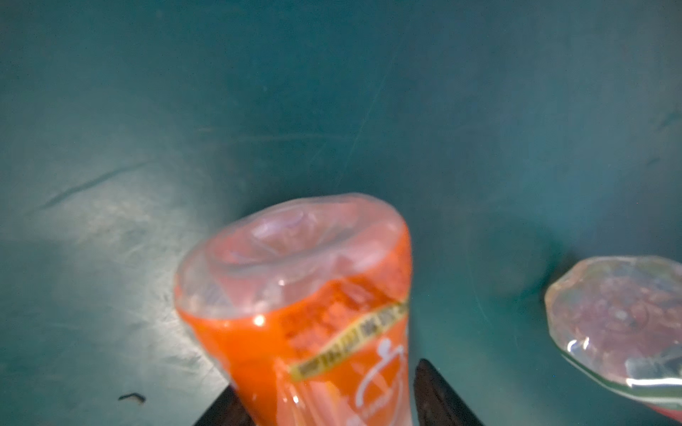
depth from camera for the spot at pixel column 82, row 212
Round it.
8 cm.

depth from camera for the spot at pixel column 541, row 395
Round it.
18 cm.

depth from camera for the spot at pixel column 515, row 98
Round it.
10 cm.

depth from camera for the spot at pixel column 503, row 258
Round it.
12 cm.

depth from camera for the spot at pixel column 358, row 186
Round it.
9 cm.

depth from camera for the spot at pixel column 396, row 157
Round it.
9 cm.

